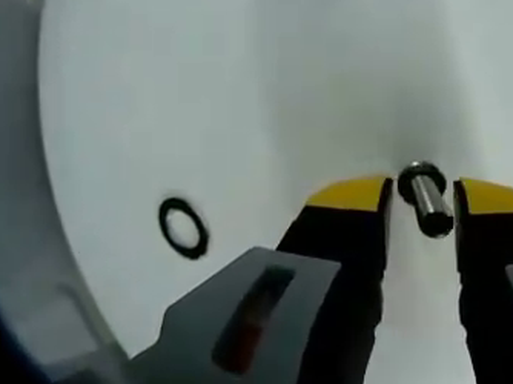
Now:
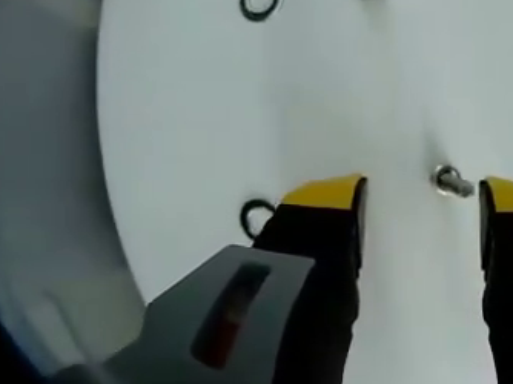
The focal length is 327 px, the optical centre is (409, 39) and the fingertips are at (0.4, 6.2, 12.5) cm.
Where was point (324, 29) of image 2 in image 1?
out of view
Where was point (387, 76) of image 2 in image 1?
[338, 23]
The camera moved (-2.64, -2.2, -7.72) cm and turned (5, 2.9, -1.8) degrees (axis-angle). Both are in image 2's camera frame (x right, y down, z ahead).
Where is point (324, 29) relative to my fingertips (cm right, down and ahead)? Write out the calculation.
Match in image 1: out of view, so can't triangulate
Estimated depth ≈ 23.0 cm
Right of the camera = (x − centre x) × depth / focal length = (324 − 409) × 23.0 / 327 = -6.0 cm
Down from the camera = (y − centre y) × depth / focal length = (29 − 39) × 23.0 / 327 = -0.7 cm
Offset = (right, down, depth) − fingertips = (-6.0, -0.7, 23.0) − (0.4, 6.2, 12.5) = (-6.4, -6.9, 10.5) cm
Would the fingertips close on that exact spot? no
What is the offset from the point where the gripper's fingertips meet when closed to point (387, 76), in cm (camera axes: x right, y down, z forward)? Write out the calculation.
Match in image 1: (338, 23)
Lens distortion: small
With the camera's turn undone = (338, 23) rotated by (-5, -2.9, 1.8) degrees = (321, 49)
Disparity in x = 321 − 387 = -66 px
Pixels from centre = 321 − 409 = -88 px
Depth = (focal length × move right − pixels from centre × move ahead) / disparity = (327 × (-2.64) − (-88) × (-7.72)) / (-66) = (-863.28 − 679.36) / (-66) = -1542.64 / (-66) = 23.4 cm
Right of the camera = (x − centre x) × depth / focal length = (387 − 409) × 23.4 / 327 = -1.6 cm
Down from the camera = (y − centre y) × depth / focal length = (76 − 39) × 23.4 / 327 = 2.6 cm
Offset = (right, down, depth) − fingertips = (-1.6, 2.6, 23.4) − (0.4, 6.2, 12.5) = (-2.0, -3.6, 10.9) cm
Would the fingertips close on that exact spot? no
